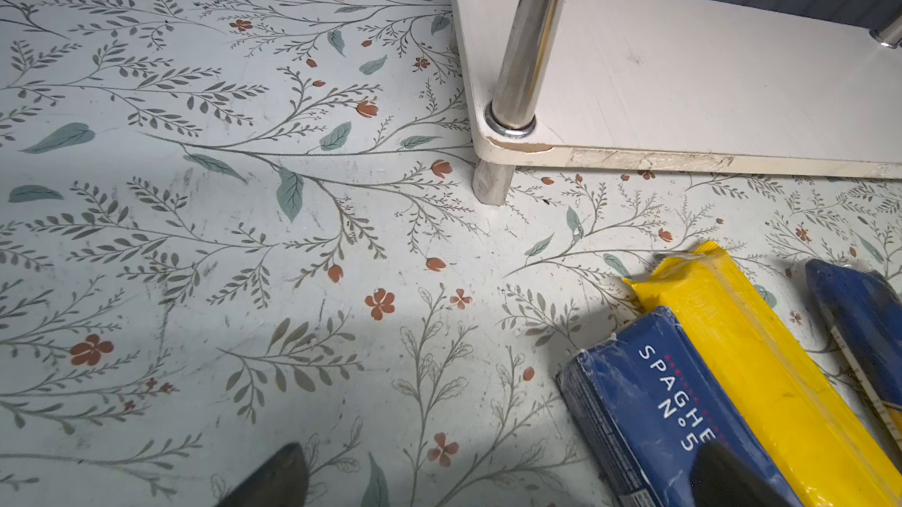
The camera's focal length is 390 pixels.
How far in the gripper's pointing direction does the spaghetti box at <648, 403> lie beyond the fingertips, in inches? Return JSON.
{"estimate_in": 2.8}
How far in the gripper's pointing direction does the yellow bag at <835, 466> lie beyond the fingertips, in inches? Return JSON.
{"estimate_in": 2.7}
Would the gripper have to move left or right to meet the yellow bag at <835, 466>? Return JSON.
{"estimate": "right"}
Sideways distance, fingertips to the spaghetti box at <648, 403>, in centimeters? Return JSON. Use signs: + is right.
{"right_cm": 7.1}
